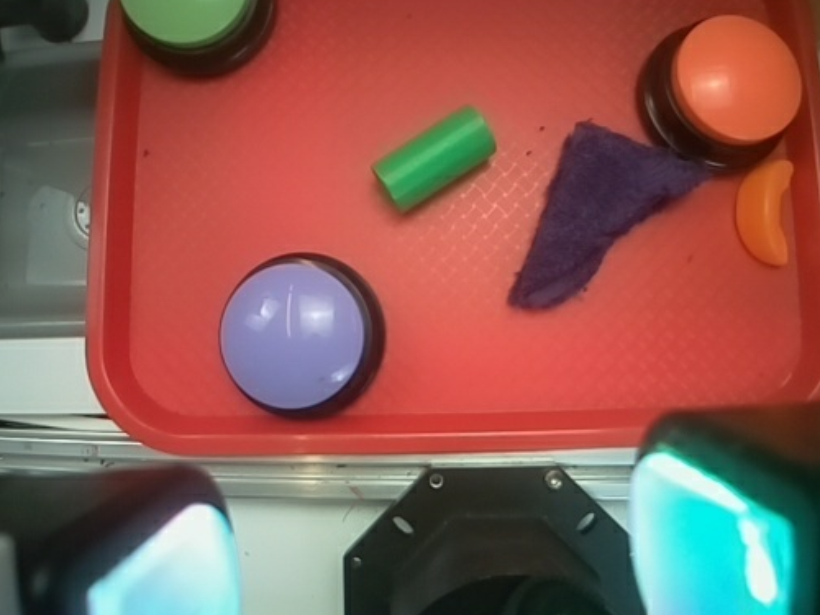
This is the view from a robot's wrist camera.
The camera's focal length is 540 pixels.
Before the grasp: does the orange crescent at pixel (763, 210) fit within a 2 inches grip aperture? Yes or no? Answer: Yes.
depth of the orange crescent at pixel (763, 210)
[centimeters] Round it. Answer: About 32 centimeters.
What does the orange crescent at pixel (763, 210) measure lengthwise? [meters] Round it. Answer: About 0.06 meters.
